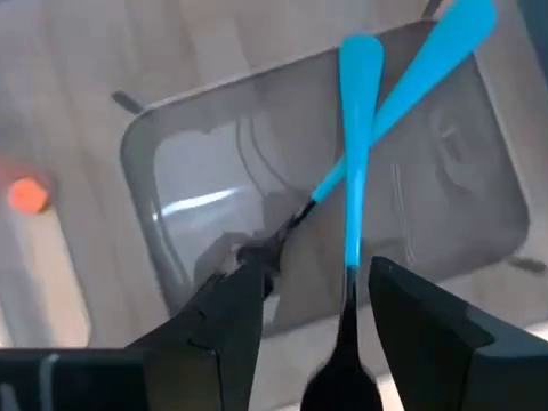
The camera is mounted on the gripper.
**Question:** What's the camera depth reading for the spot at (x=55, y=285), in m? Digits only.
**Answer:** 0.180

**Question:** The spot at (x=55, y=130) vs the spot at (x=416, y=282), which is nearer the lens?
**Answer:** spot at (x=416, y=282)

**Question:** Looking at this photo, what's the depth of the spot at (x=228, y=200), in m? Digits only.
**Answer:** 0.175

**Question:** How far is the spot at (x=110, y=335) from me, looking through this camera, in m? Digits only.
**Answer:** 0.177

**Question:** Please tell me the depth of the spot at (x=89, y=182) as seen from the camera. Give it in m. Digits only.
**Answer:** 0.180

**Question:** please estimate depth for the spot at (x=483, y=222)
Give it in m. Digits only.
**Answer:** 0.164

